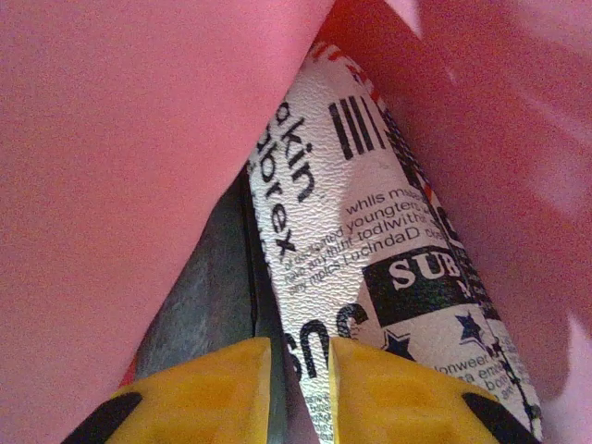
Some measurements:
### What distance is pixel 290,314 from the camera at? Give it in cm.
10.0 cm.

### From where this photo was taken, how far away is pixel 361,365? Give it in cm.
7.4 cm.

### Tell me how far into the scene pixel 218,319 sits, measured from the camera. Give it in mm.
136 mm.

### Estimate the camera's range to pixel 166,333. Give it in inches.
5.9 in.

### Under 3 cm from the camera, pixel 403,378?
No.

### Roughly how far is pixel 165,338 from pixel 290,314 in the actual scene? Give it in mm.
76 mm.

